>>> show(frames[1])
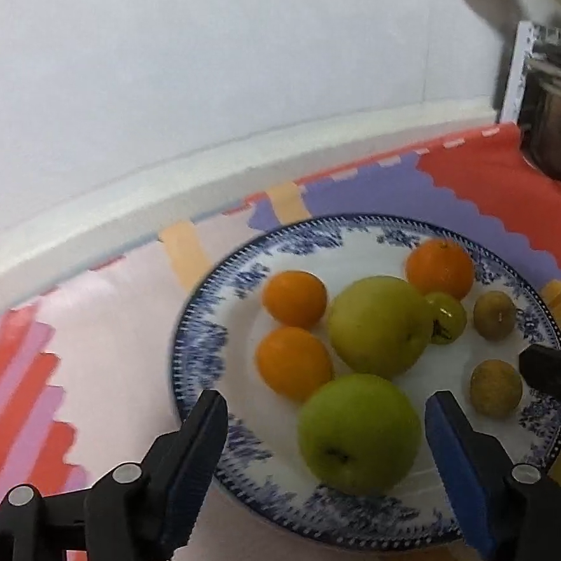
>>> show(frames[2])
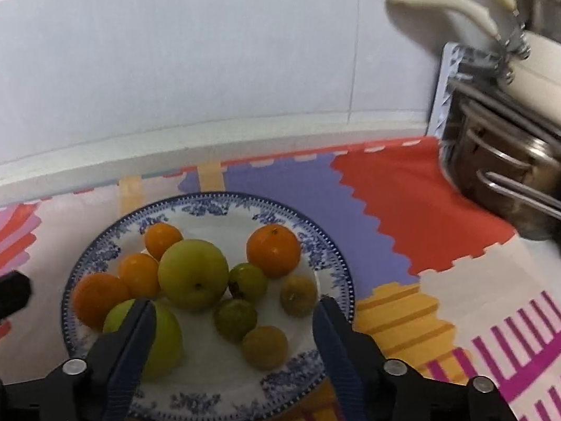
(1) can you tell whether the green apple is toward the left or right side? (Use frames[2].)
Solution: Left.
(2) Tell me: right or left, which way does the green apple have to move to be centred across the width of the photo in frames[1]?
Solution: Left.
